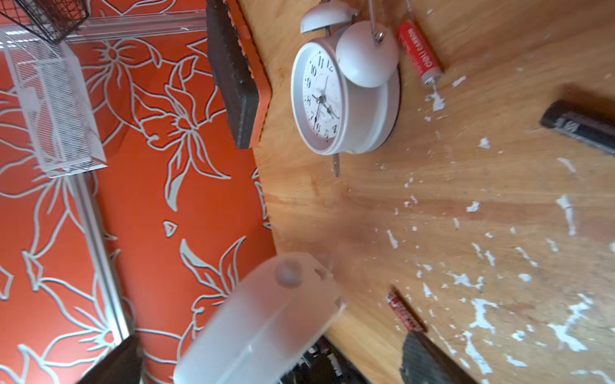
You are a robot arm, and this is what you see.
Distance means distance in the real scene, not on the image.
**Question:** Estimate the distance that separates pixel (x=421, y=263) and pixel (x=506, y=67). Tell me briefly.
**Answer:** The distance is about 16.7 cm.

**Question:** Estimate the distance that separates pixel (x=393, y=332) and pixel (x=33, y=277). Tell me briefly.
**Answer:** The distance is about 76.3 cm.

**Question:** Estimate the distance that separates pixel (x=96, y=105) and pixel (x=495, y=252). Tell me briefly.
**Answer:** The distance is about 80.6 cm.

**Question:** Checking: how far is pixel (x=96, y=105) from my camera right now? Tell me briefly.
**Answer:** That's 62.6 cm.

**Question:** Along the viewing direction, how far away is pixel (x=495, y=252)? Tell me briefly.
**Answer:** It's about 21.2 cm away.

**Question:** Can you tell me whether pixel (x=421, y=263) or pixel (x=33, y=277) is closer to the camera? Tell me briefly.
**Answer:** The nearer one is pixel (x=421, y=263).

